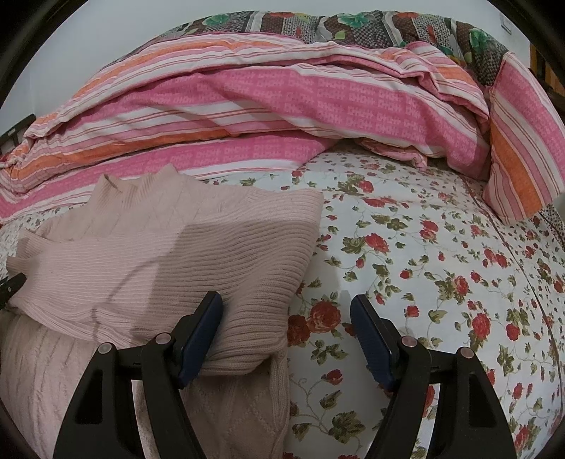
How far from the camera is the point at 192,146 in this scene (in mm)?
276

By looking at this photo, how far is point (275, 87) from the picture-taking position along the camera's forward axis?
0.724 ft

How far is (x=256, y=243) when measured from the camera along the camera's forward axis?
5.21 inches

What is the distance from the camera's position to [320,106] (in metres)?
0.23

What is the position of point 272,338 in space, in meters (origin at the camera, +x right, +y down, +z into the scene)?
(-0.007, 0.044, 0.090)

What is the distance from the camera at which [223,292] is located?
0.11 metres

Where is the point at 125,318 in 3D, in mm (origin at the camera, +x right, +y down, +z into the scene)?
(-96, 46, 98)

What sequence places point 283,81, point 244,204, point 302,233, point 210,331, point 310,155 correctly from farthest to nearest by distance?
point 310,155 → point 283,81 → point 244,204 → point 302,233 → point 210,331

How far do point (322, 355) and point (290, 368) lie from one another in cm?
1.8

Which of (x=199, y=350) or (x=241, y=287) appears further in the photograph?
(x=241, y=287)

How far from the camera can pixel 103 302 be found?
0.10 m

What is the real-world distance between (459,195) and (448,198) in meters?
0.04

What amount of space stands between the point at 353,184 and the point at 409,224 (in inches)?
3.21

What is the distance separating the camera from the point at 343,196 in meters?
0.21

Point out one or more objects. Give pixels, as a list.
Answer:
- dark patterned blanket (353,25)

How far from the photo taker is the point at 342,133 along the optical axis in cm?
25.9

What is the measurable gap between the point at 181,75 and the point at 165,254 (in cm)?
25.7

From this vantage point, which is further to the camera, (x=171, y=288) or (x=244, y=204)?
(x=244, y=204)
